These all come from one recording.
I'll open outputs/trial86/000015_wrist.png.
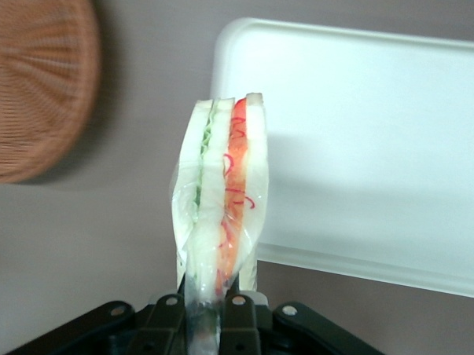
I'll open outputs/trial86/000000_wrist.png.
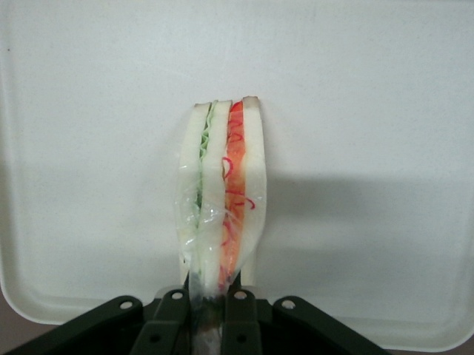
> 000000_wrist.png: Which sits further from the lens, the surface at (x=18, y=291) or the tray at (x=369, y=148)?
the surface at (x=18, y=291)
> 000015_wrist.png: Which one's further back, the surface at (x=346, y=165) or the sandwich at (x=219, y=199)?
the surface at (x=346, y=165)
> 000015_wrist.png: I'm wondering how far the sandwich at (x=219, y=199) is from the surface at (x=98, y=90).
approx. 28.6 centimetres
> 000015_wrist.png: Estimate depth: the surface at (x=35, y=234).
approx. 40.9 centimetres
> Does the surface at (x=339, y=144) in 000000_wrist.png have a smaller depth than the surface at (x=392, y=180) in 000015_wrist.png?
yes
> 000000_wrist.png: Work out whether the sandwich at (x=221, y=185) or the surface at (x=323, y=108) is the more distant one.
the surface at (x=323, y=108)
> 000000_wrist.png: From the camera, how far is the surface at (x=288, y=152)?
approx. 20.8 centimetres
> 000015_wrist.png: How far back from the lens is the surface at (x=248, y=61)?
approx. 32.8 centimetres
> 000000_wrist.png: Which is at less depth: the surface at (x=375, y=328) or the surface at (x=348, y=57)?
the surface at (x=348, y=57)
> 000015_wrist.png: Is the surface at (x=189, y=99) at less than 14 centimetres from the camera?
no
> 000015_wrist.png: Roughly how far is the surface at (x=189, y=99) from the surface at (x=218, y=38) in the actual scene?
approx. 7.2 centimetres
